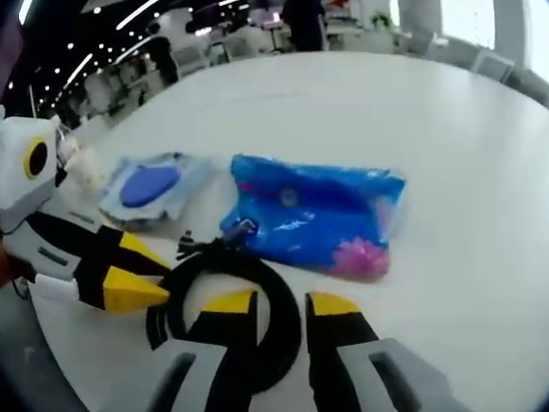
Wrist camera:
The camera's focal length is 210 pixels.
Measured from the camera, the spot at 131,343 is 118 mm away.
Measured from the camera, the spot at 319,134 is 255 mm away.
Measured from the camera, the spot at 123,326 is 129 mm away.
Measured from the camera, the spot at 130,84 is 3586 mm away.
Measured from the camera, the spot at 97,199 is 276 mm away.
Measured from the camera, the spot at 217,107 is 409 mm away.
